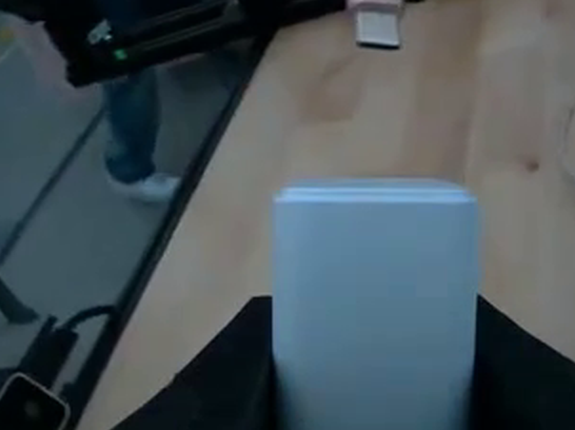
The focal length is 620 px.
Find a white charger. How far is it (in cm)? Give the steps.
Pixel: (377, 269)
Opposite edges: (275, 353), (473, 353)
Span in the image = 473 − 275 = 198 px
Physical span ≈ 2.5 cm
Depth = focal length × physical span / span in the image = 620 × 2.5 / 198 = 7.8 cm
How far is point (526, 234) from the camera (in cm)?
30.5
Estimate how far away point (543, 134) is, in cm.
34.8
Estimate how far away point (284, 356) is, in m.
0.079
